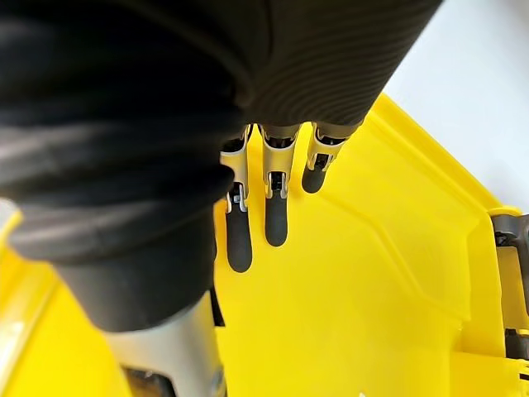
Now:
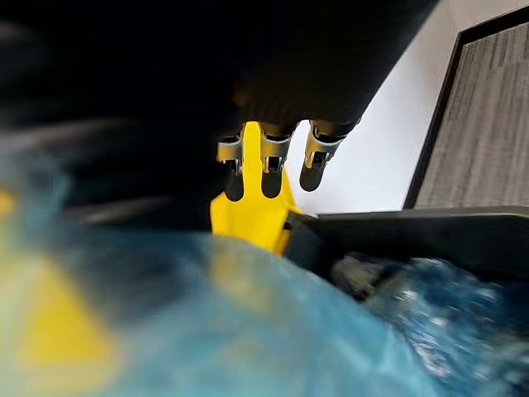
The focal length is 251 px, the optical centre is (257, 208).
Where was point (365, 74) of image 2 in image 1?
on the gripper
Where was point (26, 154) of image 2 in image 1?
out of view
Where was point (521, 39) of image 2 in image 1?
out of view
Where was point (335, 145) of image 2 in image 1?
on the gripper
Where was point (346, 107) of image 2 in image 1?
on the gripper
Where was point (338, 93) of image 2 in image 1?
on the gripper
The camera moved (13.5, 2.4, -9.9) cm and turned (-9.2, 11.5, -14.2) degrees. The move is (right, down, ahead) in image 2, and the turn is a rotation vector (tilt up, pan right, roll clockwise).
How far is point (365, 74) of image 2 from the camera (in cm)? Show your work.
Same point in image 1: it moves with the camera, so can't triangulate
Estimated depth ~ 6.2 cm
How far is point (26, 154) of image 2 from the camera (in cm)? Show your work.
Same point in image 1: out of view, so can't triangulate
Estimated depth ~ 5.2 cm
